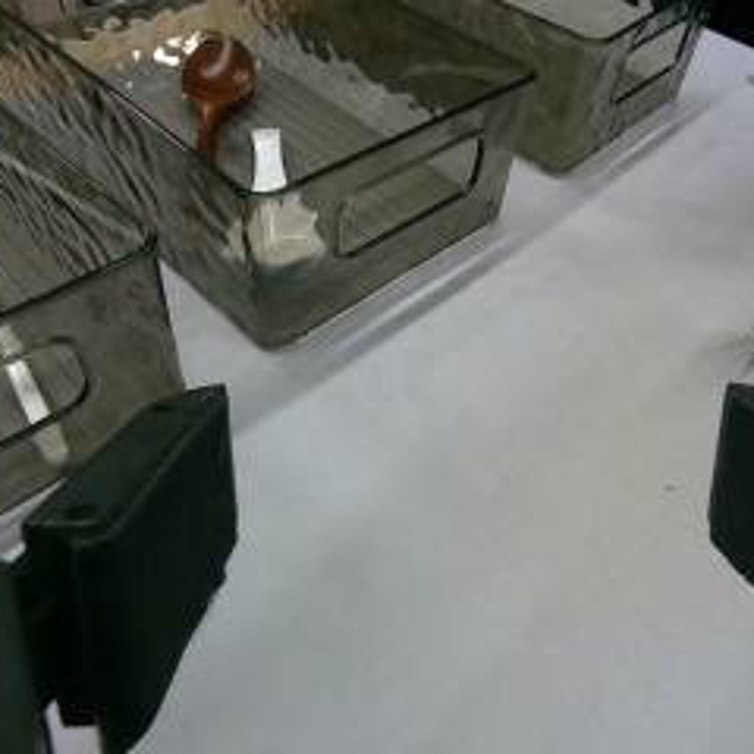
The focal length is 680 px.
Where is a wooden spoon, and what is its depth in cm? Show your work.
Position in the image: (218, 67)
Edge pixels: (184, 77), (233, 105)
Size in the image = √((233 - 184)² + (105 - 77)²) = 56 px
Physical size ≈ 3.1 cm
Depth = focal length · physical size / size in the image = 680 · 3.1 / 56 = 37.6 cm
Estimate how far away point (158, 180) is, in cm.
26.7
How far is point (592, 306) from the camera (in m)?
0.317
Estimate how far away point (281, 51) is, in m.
0.416
